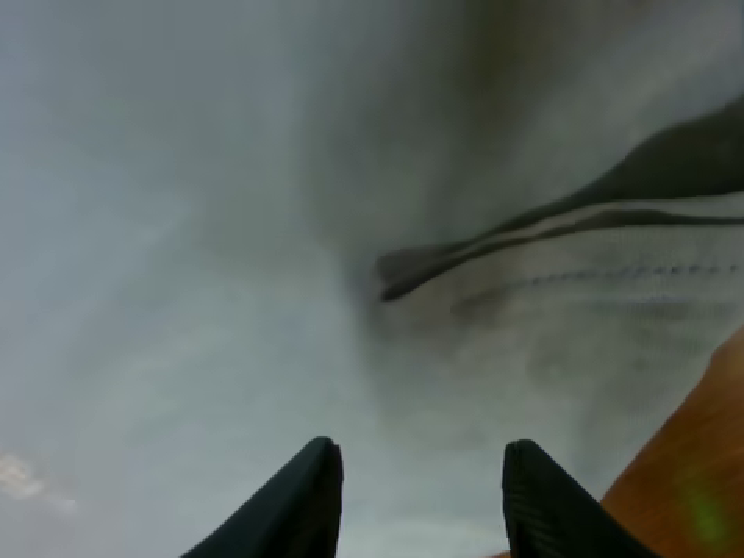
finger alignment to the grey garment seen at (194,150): left by 4.5 centimeters, up by 5.3 centimeters
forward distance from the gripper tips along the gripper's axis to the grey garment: 2.9 centimeters
